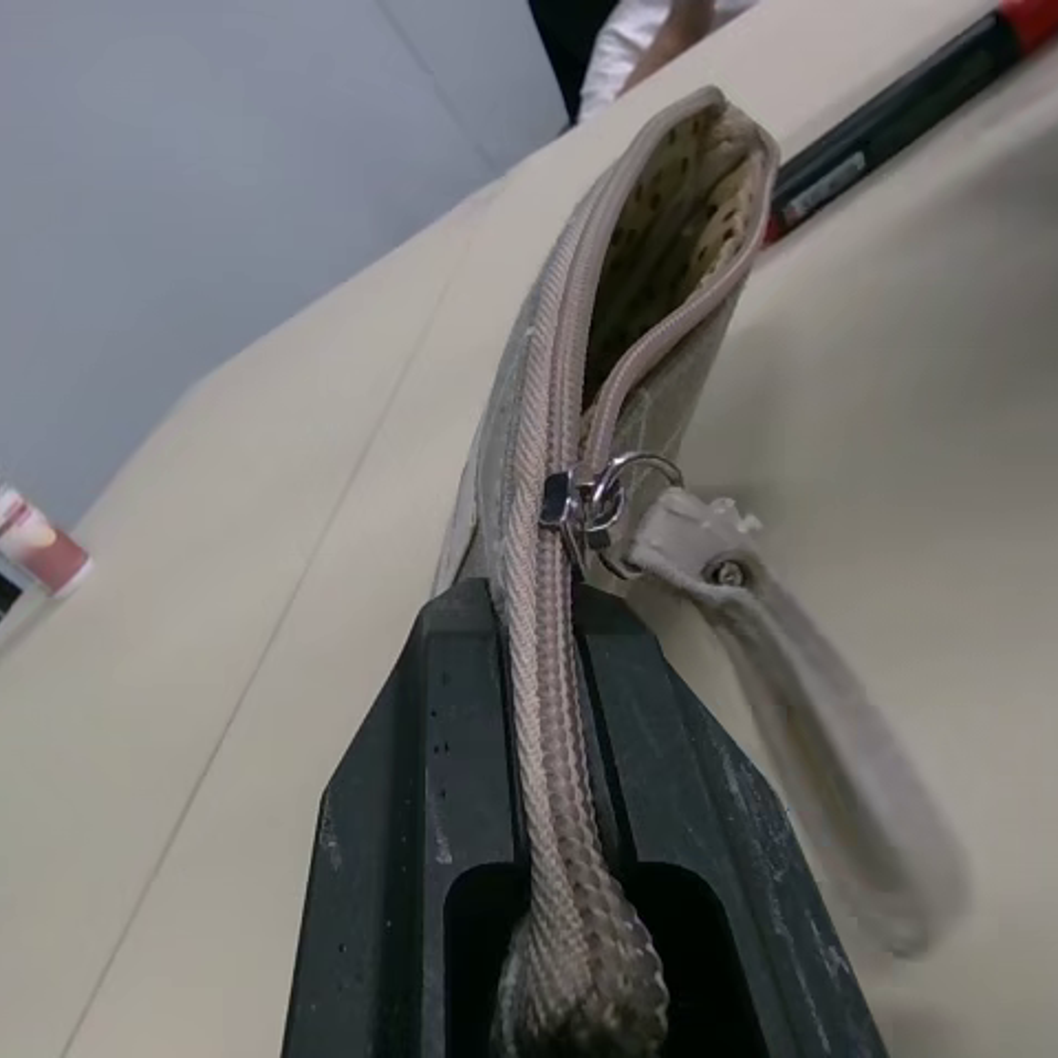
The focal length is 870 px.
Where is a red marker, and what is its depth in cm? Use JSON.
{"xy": [1015, 38], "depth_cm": 26.3}
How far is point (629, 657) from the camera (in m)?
0.07
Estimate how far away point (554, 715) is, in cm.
6.9
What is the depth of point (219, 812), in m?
0.26
